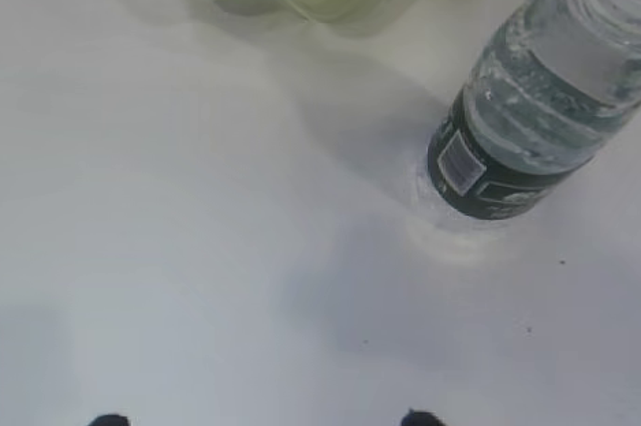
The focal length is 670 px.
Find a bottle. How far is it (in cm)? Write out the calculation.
Location: (570, 67)
Edge pixels: (494, 36), (603, 145)
Apparent size = sqrt((603 - 494)^2 + (145 - 36)^2) = 154 px
Physical size: about 5.7 cm
Depth = focal length * physical size / apparent size = 670 * 5.7 / 154 = 24.8 cm
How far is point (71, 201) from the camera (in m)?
0.348
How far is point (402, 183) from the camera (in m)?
0.356
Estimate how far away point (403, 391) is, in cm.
32.8
